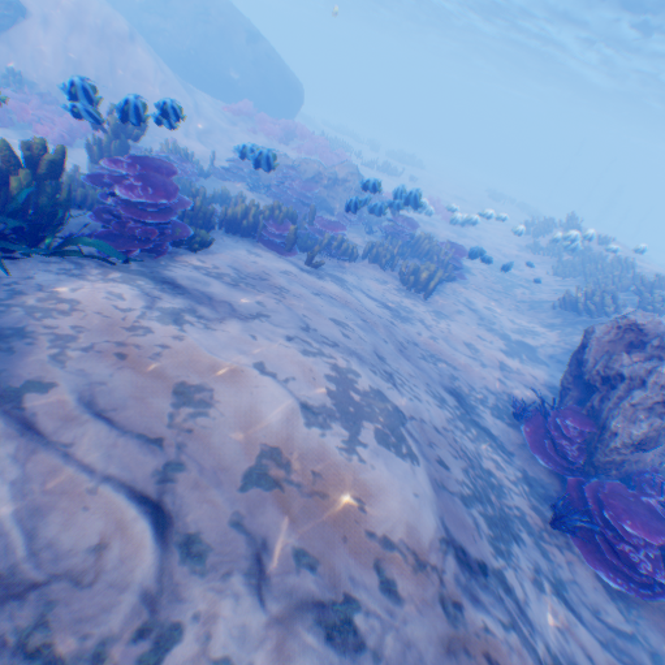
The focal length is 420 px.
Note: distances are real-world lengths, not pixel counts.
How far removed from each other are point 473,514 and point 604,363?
3.99m

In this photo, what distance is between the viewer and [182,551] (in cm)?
248

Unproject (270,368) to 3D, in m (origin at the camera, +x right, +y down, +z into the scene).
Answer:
(-0.60, 0.34, 4.13)

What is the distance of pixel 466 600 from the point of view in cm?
329

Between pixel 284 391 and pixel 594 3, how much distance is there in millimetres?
29721

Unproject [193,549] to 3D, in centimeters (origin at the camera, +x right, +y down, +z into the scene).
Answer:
(-79, 123, 251)

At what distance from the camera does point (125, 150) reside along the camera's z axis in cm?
893

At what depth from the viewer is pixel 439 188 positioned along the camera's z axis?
30458 millimetres

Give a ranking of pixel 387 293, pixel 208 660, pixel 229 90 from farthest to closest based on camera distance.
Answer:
1. pixel 229 90
2. pixel 387 293
3. pixel 208 660

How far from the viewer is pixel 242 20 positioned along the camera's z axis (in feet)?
82.2

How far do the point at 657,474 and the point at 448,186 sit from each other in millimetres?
29819

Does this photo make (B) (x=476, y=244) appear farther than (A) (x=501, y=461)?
Yes

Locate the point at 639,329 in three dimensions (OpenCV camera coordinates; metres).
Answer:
(4.97, -0.06, 6.59)

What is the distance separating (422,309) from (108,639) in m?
9.47

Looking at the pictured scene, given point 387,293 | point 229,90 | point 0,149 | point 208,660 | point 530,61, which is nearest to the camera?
point 208,660

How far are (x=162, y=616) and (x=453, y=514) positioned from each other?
8.82 feet

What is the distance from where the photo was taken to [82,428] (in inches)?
114

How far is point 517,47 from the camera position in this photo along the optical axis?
3641 cm

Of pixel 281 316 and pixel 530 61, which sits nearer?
pixel 281 316

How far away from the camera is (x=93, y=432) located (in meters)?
2.90

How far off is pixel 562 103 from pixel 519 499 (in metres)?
68.9

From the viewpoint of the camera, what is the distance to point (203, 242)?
23.4 ft
